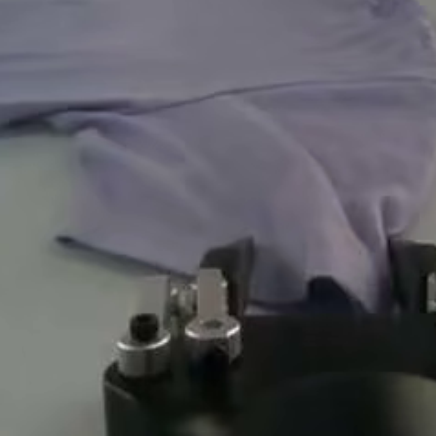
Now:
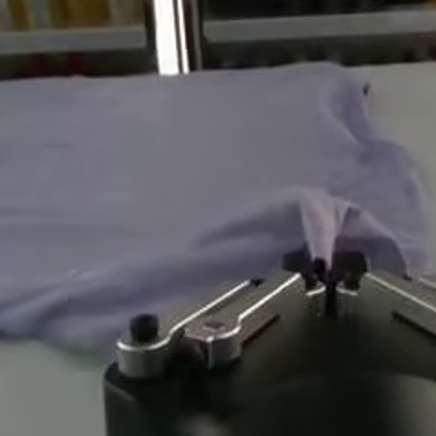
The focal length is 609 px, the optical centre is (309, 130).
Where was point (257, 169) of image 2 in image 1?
[267, 33]
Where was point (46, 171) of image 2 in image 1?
[56, 36]
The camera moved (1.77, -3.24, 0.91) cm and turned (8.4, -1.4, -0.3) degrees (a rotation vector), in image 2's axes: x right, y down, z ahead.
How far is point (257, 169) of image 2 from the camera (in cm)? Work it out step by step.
Same point in image 1: (267, 33)
Lens distortion: small
Without the rotation = (267, 33) rotated by (-8.4, 1.4, 0.3) degrees = (283, 123)
Shift in y = 123 - 169 = -46 px
Pixels from centre = 123 - 130 = -7 px
Depth = (focal length × move down - pixels from centre × move ahead) / shift = (609 × (-3.24) - (-7) × 0.91) / (-46) = (-1973.16 - (-6.37)) / (-46) = -1966.79 / (-46) = 42.8 cm
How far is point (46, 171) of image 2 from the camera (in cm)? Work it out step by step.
Same point in image 1: (56, 36)
Lens distortion: small
Without the rotation = (56, 36) rotated by (-8.4, 1.4, 0.3) degrees = (76, 125)
Shift in y = 125 - 171 = -46 px
Pixels from centre = 125 - 130 = -5 px
Depth = (focal length × move down - pixels from centre × move ahead) / shift = (609 × (-3.24) - (-5) × 0.91) / (-46) = (-1973.16 - (-4.55)) / (-46) = -1968.61 / (-46) = 42.8 cm
